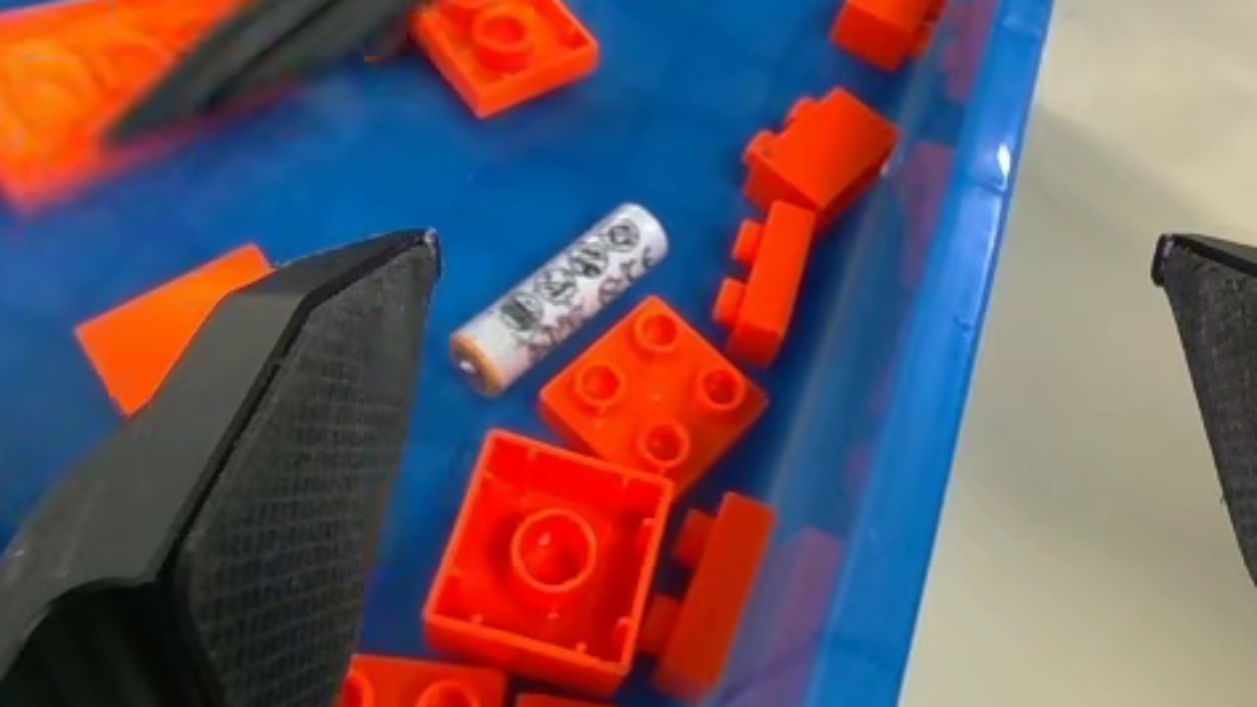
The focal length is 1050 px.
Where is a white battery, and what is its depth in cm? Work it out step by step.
Location: (511, 336)
Opposite edges: (462, 374), (661, 223)
Size in pixels = √((661 − 462)² + (374 − 223)²) = 250 px
True size ≈ 4.6 cm
Depth = focal length × true size / size in pixels = 1050 × 4.6 / 250 = 19.3 cm
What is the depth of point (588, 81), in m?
0.234
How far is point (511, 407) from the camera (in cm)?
18.8
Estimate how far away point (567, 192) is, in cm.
21.7
